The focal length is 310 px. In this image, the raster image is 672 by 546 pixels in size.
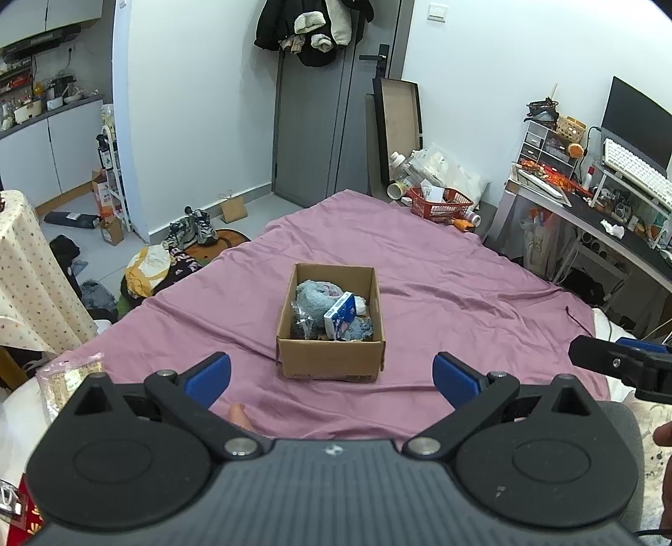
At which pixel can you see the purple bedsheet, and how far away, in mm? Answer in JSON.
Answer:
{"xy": [462, 294], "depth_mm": 671}

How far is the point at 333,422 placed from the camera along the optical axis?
0.435m

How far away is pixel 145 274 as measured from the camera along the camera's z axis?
1.119 m

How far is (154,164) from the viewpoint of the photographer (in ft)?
4.267

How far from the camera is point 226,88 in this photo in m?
1.377

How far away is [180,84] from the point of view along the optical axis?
1164 millimetres

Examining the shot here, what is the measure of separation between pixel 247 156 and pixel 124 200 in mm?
795

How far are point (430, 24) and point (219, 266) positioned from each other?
1.327 m

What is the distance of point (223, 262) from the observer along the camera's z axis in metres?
0.708

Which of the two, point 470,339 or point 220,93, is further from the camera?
point 220,93

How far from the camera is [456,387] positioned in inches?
4.45

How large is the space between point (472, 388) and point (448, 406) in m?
0.436

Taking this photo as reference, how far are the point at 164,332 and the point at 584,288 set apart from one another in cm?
147.9

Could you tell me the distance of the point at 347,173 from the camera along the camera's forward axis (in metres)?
1.676

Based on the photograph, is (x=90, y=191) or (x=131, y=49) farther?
(x=90, y=191)

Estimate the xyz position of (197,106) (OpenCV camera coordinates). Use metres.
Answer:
(-0.692, -0.891, 1.309)

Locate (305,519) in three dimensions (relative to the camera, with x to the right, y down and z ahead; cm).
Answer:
(-0.5, 4.0, 4.1)

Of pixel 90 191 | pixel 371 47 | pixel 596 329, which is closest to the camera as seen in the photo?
pixel 596 329
